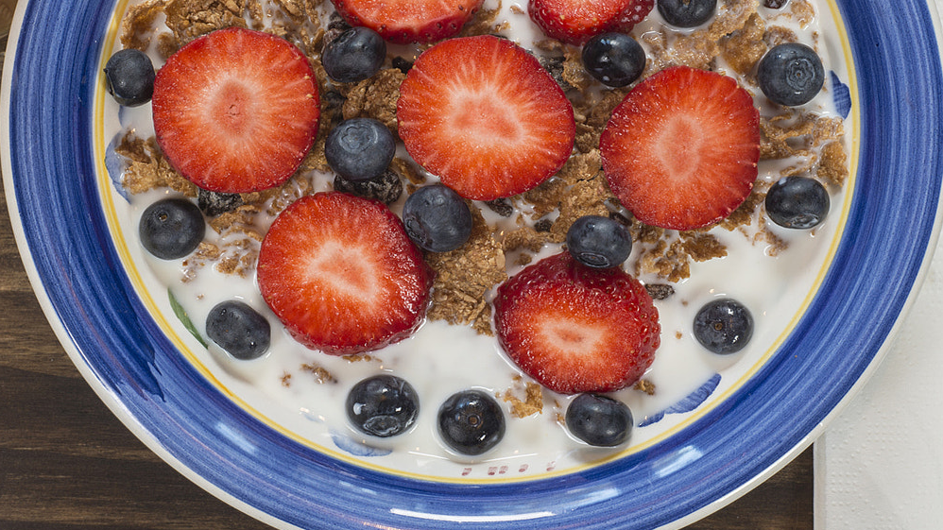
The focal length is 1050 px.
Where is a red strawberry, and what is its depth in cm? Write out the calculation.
Position in the image: (343, 274)
Endpoints: (268, 229), (419, 322)
Size in the image = sqrt((419 - 268)**2 + (322 - 229)**2) = 177 px
Physical size ~ 4.1 cm
Depth = focal length * physical size / size in the image = 1050 * 4.1 / 177 = 24.3 cm
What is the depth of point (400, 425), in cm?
25.0
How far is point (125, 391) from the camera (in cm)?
25.2
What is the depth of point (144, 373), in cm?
25.4
